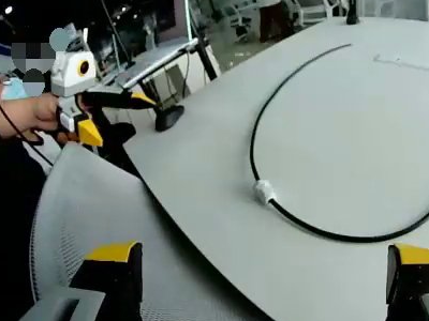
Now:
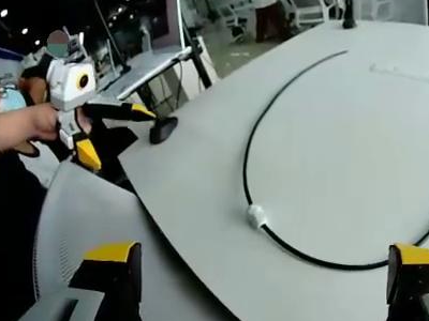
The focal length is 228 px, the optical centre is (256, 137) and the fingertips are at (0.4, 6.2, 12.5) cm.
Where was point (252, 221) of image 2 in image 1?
[260, 196]
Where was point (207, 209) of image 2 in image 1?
[213, 188]
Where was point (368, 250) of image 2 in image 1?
[375, 224]
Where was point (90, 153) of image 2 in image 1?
[91, 130]
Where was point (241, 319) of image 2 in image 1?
[248, 297]
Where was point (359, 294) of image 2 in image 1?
[368, 271]
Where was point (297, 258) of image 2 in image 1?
[305, 231]
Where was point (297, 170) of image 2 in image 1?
[304, 150]
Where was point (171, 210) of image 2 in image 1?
[176, 191]
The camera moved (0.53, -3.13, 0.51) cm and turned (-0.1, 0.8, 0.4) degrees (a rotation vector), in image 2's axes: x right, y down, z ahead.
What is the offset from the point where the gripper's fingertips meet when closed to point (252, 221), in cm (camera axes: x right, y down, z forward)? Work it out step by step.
Match in image 1: (260, 196)
Lens distortion: too large to triangulate
Estimated depth ≈ 27.3 cm
Right of the camera ≈ -0.5 cm
Down from the camera ≈ 10.6 cm
Offset = (right, down, depth) - fingertips = (-0.5, 10.6, 27.3) - (0.4, 6.2, 12.5) = (-0.9, 4.4, 14.8) cm
Between the fingers? no
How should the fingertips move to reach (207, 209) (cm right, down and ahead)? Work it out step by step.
Match in image 1: (213, 188)
Lens distortion: too large to triangulate
Estimated depth ≈ 32.2 cm
Right of the camera ≈ -7.3 cm
Down from the camera ≈ 10.8 cm
Offset = (right, down, depth) - fingertips = (-7.3, 10.8, 32.2) - (0.4, 6.2, 12.5) = (-7.7, 4.6, 19.7) cm
Between the fingers? no
